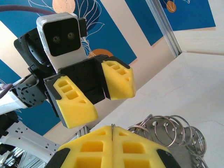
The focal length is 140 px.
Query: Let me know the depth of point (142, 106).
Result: 66.1 centimetres
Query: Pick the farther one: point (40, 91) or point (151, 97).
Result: Point (151, 97)
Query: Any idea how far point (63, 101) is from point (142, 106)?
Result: 57.6 centimetres
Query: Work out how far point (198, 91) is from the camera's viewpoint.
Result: 52.7 centimetres
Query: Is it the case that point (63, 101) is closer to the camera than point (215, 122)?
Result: Yes
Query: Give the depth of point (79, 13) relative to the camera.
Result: 65.8 centimetres
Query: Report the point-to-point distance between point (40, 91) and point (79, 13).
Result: 53.3 centimetres
